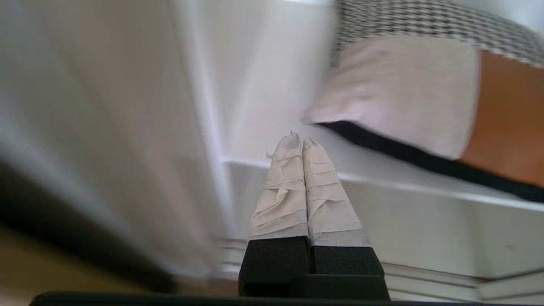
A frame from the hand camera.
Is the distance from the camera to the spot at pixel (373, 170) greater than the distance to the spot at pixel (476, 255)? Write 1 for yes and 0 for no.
0
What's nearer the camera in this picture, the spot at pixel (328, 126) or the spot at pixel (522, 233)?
spot at pixel (328, 126)
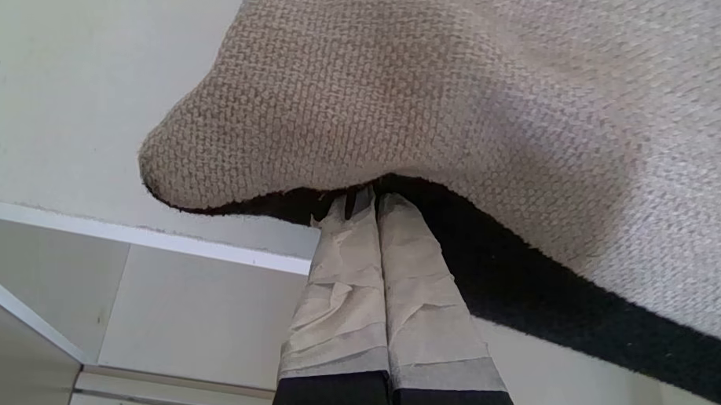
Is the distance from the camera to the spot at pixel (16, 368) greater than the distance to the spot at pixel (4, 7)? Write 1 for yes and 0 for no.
1
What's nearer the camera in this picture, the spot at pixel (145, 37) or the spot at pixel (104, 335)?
spot at pixel (145, 37)
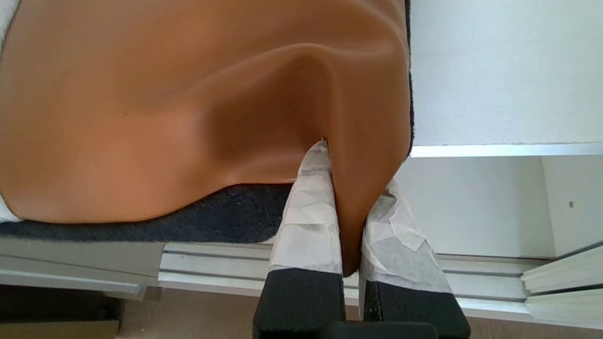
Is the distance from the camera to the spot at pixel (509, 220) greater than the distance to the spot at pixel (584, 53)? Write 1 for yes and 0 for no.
1
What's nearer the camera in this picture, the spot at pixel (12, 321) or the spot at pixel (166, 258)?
spot at pixel (12, 321)
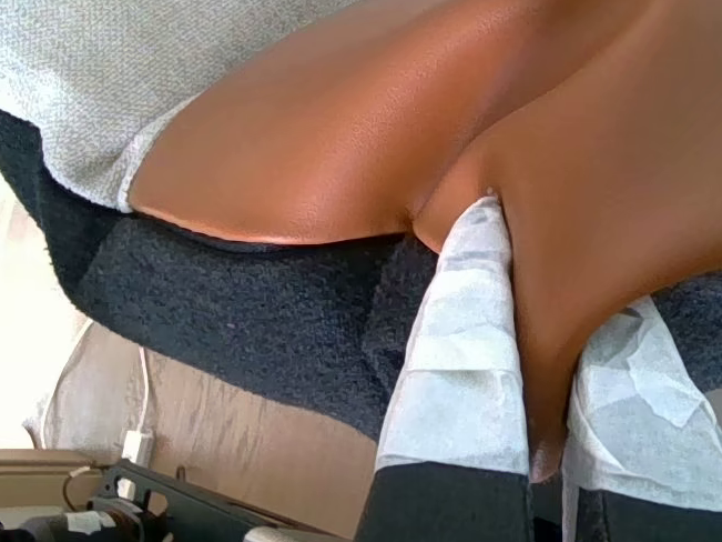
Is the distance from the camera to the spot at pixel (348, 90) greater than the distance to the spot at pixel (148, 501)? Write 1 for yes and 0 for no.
0
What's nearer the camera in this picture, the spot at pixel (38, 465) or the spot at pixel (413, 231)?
spot at pixel (413, 231)
